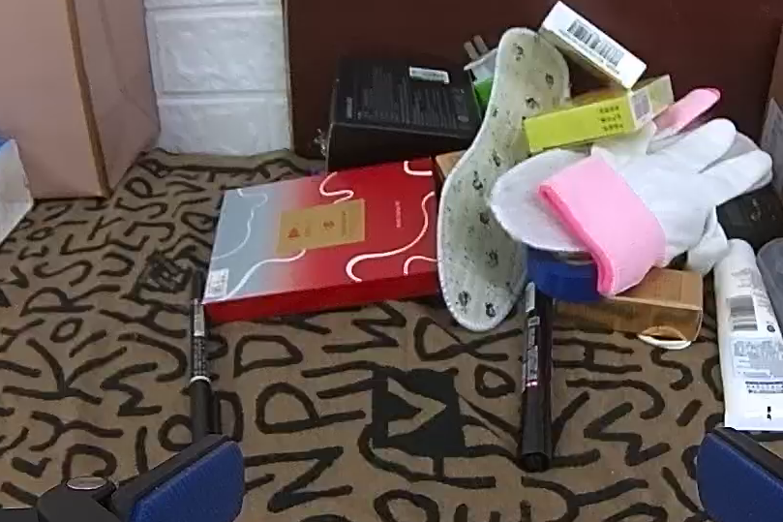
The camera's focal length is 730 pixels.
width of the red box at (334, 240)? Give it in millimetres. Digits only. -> 132
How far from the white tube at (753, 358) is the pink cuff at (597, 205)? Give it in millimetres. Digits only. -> 118
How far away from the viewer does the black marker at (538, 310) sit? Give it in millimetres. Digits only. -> 384
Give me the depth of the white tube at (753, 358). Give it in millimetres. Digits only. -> 364
